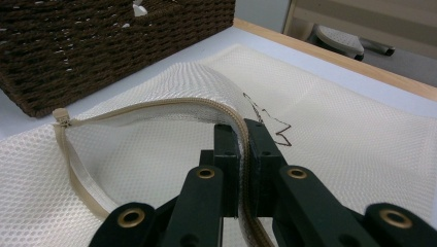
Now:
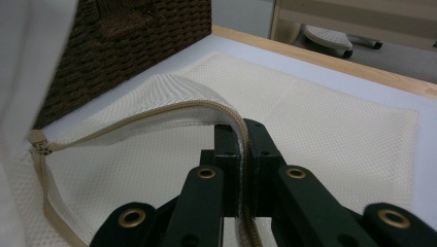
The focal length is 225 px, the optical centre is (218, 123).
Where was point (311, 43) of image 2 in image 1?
[323, 44]
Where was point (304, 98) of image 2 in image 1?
[326, 97]
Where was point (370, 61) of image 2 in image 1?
[380, 67]
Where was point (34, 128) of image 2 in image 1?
[61, 104]
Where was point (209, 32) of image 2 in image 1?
[231, 24]
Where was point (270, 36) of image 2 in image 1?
[283, 34]
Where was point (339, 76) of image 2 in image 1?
[360, 78]
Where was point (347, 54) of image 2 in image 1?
[358, 58]
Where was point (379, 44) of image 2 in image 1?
[391, 51]
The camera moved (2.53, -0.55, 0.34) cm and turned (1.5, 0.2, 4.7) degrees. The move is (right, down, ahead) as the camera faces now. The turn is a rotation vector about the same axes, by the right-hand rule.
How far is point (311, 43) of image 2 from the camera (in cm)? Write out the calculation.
Same point in image 1: (323, 44)
Lens distortion: small
Without the rotation = (323, 44) rotated by (-1.5, -0.2, -4.7) degrees = (315, 42)
Parallax in x = 315 - 311 = 4 px, too small to triangulate
Estimated depth ~ 171.5 cm
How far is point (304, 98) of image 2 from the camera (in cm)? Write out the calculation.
Same point in image 1: (326, 97)
Lens distortion: small
Without the rotation = (326, 97) rotated by (-1.5, -0.2, -4.7) degrees = (322, 94)
Parallax in x = 322 - 304 = 18 px
Pixels from centre = 322 - 218 = 104 px
Depth = (focal length * move right - pixels from centre * move ahead) / parallax = (225 * 2.53 - 104 * 0.34) / 18 = (569.25 - 35.36) / 18 = 533.89 / 18 = 29.7 cm
